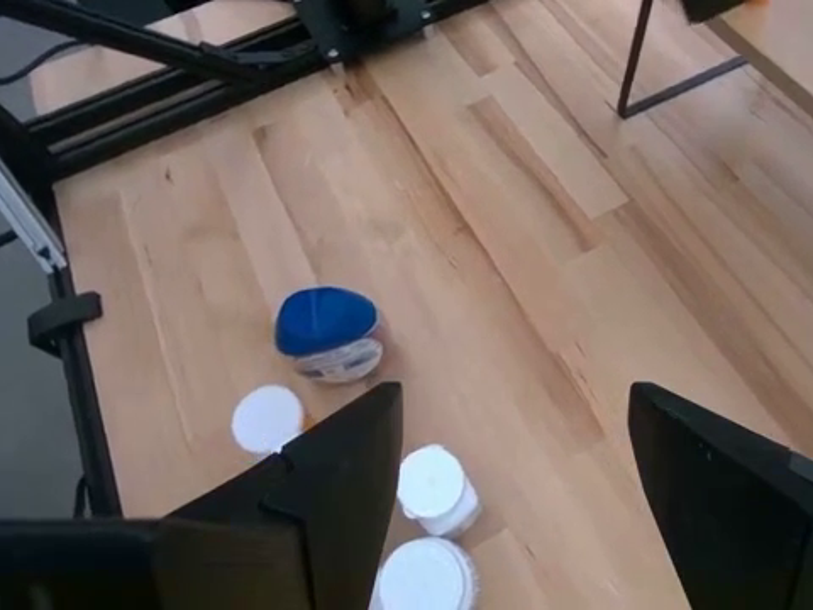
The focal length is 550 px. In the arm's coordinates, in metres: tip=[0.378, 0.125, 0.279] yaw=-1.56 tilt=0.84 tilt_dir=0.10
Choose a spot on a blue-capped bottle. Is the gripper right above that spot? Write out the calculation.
Blue-capped bottle: pixel (329, 319)
Where the gripper would land: (532, 535)
Offset right in the image ≈ -0.123 m
Offset up in the image ≈ 0.122 m
Image right, in the arm's axes = (cos(yaw), sin(yaw)) = (cos(-1.56), sin(-1.56)) = (0.011, -1.000)
Image up, in the arm's axes = (-sin(yaw), cos(yaw)) = (1.000, 0.011)
Move = offset right × image right + offset up × image up = -0.123 × (0.011, -1.000) + 0.122 × (1.000, 0.011) = (0.121, 0.124) m
New position = tip + move = (0.378, 0.125) + (0.121, 0.124) = (0.499, 0.249) m
Distance to move = √(0.121² + 0.124²) = 0.173 m
Lined up (within 0.02 m)? 0.173 ≥ 0.02, so no
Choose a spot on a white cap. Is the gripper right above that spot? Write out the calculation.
White cap: pixel (268, 414)
Where the gripper would land: (532, 535)
Offset right in the image ≈ -0.165 m
Offset up in the image ≈ 0.068 m
Image right, in the arm's axes = (cos(yaw), sin(yaw)) = (cos(-1.56), sin(-1.56)) = (0.011, -1.000)
Image up, in the arm's axes = (-sin(yaw), cos(yaw)) = (1.000, 0.011)
Move = offset right × image right + offset up × image up = -0.165 × (0.011, -1.000) + 0.068 × (1.000, 0.011) = (0.066, 0.166) m
New position = tip + move = (0.378, 0.125) + (0.066, 0.166) = (0.444, 0.291) m
Distance to move = √(0.066² + 0.166²) = 0.179 m
Lined up (within 0.02 m)? 0.179 ≥ 0.02, so no
